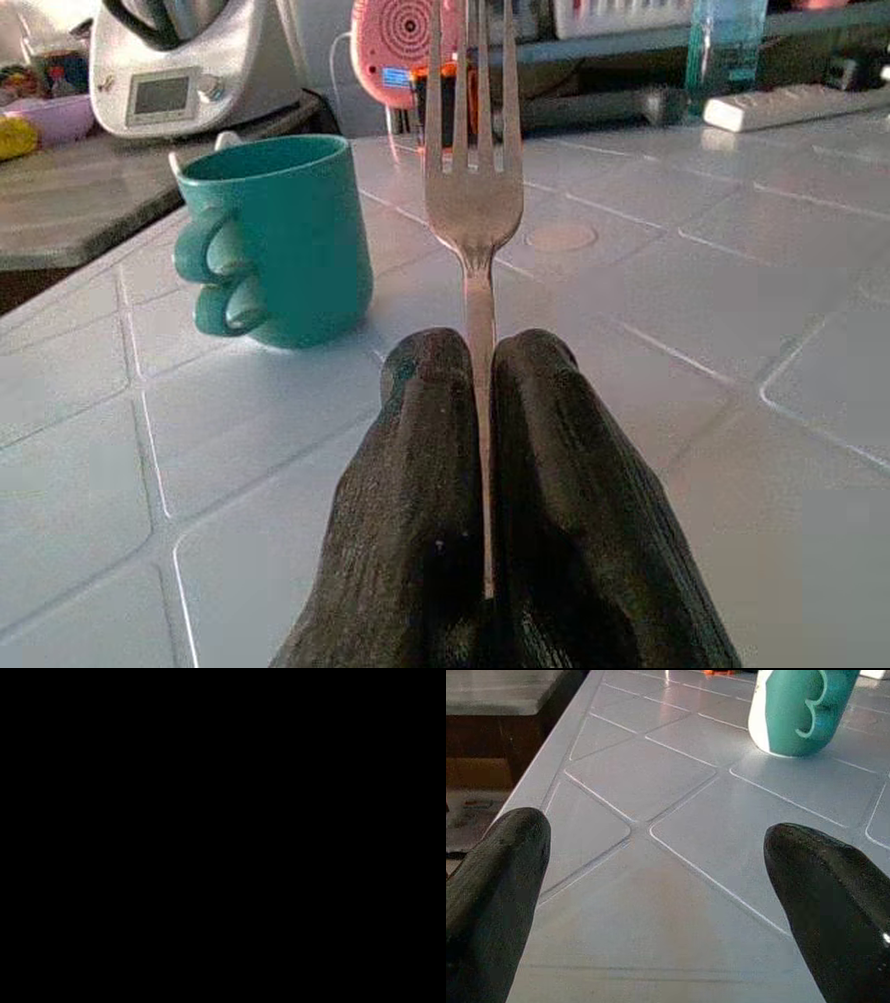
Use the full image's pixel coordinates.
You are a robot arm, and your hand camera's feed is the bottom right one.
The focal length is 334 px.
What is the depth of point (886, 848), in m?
0.194
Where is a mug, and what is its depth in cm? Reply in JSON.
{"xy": [800, 689], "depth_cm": 25.4}
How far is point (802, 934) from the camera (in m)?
0.081
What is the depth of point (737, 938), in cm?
14.0
